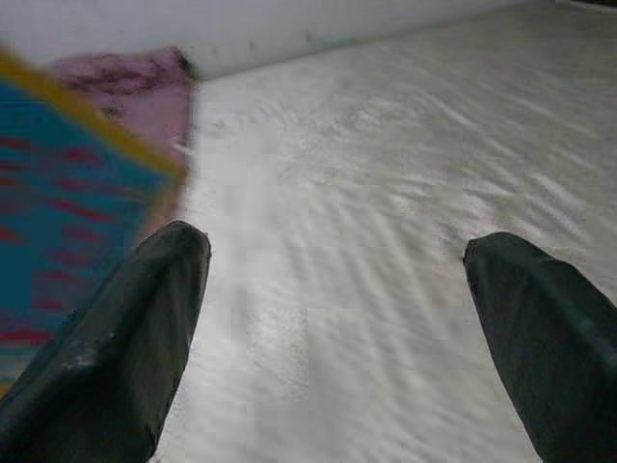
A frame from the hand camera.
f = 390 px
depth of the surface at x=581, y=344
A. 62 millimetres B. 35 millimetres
A.
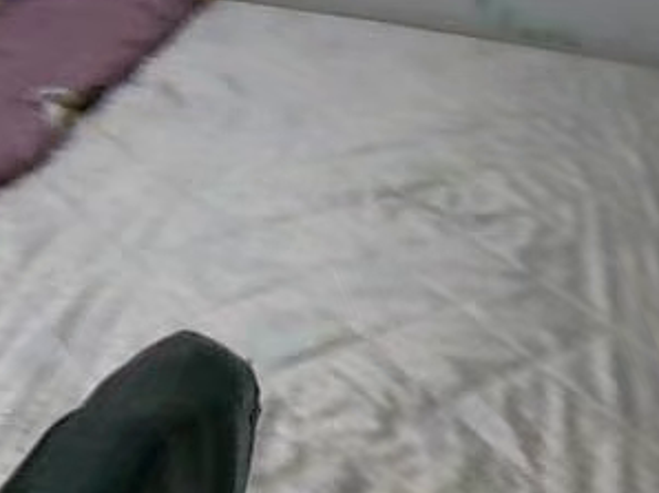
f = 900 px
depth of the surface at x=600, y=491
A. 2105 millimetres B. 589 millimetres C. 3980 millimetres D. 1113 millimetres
B.
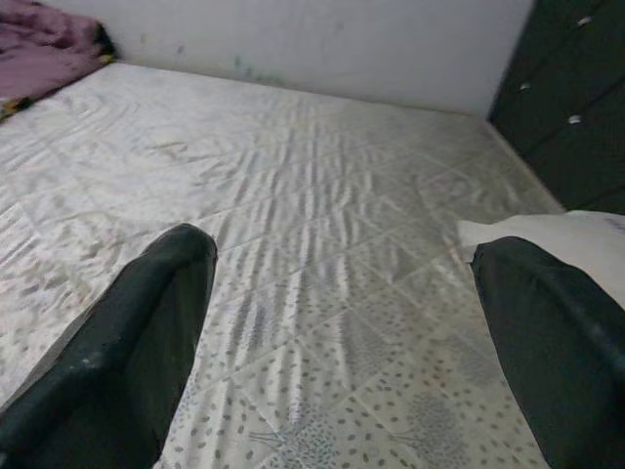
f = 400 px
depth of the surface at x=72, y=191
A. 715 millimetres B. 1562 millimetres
A.
